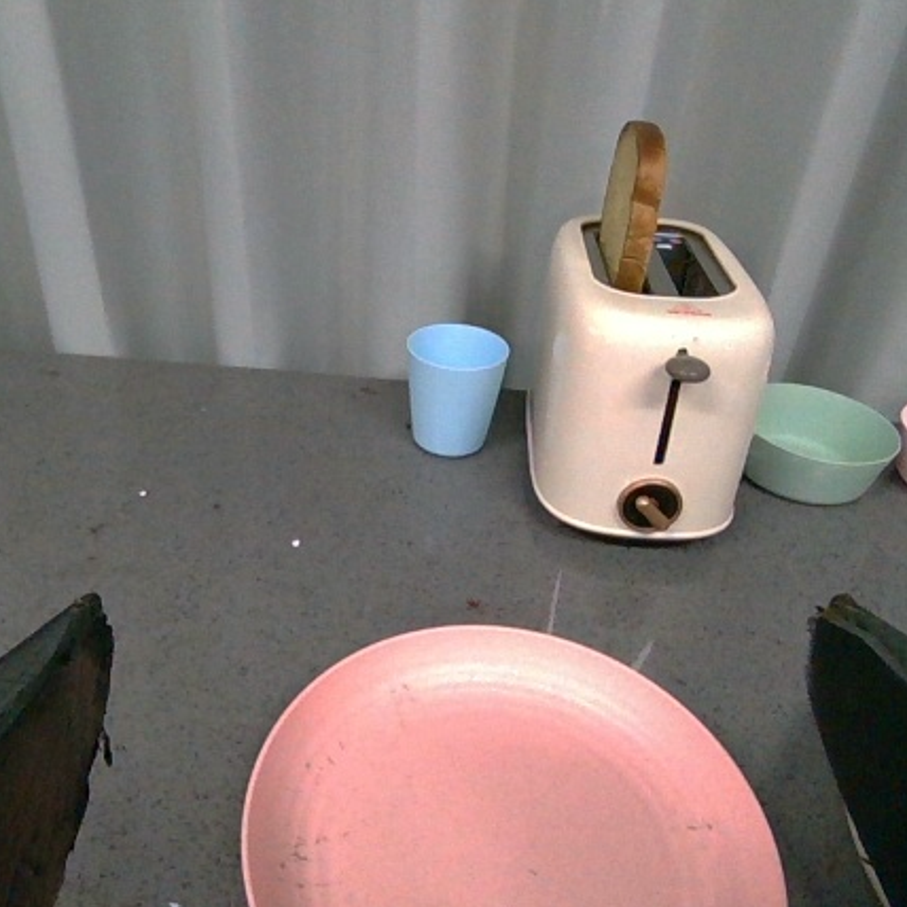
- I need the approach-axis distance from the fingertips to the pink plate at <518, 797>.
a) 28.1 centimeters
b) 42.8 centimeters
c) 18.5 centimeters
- c)
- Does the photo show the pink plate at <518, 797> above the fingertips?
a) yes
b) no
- b)
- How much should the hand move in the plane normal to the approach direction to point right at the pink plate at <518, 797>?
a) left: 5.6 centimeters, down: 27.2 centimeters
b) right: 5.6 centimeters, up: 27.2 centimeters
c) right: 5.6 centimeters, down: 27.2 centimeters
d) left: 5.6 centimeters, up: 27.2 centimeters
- c)
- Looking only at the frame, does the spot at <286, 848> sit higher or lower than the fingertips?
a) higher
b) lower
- b)
